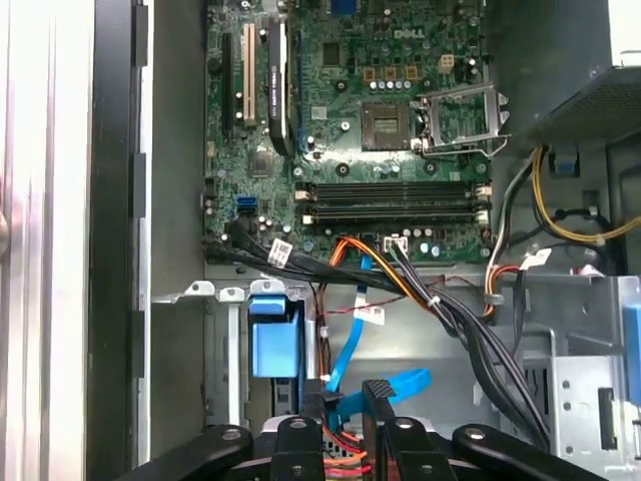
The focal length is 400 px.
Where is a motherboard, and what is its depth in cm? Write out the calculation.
Position in the image: (355, 115)
Opposite edges: (206, 125), (497, 133)
Apparent size = √((497 − 206)² + (133 − 125)²) = 291 px
Real size ≈ 24.3 cm
Distance from the camera = focal length × real size ÷ apparent size = 400 × 24.3 ÷ 291 = 33.4 cm
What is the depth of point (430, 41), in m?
0.346
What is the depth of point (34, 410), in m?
0.357
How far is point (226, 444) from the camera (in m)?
0.101
